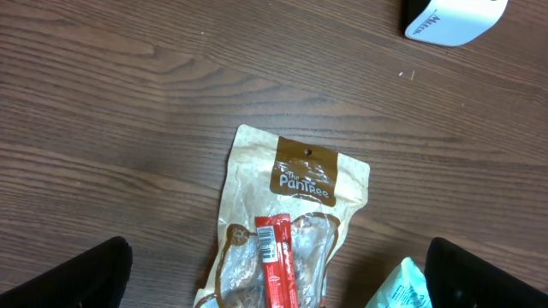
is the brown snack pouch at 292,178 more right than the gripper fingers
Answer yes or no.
Yes
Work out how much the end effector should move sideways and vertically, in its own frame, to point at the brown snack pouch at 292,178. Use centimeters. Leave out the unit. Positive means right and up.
(1.7, -6.9)
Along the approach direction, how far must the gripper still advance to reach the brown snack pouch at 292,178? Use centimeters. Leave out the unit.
16.4
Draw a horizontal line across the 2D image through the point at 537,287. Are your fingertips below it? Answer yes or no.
No
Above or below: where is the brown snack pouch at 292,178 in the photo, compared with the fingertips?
Above
